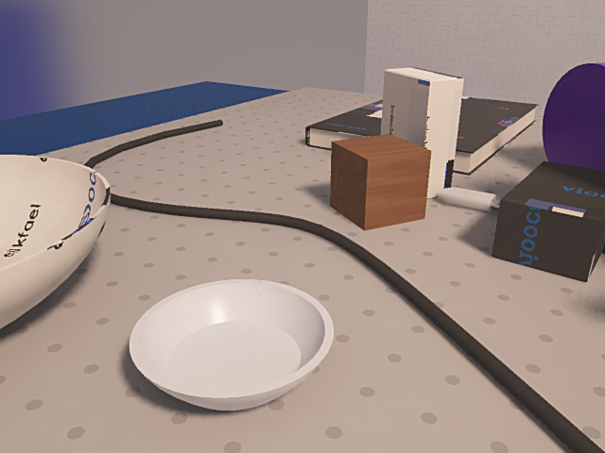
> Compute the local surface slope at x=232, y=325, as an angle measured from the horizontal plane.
about 1°
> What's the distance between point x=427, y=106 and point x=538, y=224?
about 9 centimeters
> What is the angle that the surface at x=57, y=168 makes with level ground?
about 78°
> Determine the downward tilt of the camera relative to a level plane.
about 24°
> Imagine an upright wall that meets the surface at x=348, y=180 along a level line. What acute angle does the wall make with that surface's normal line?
about 90°
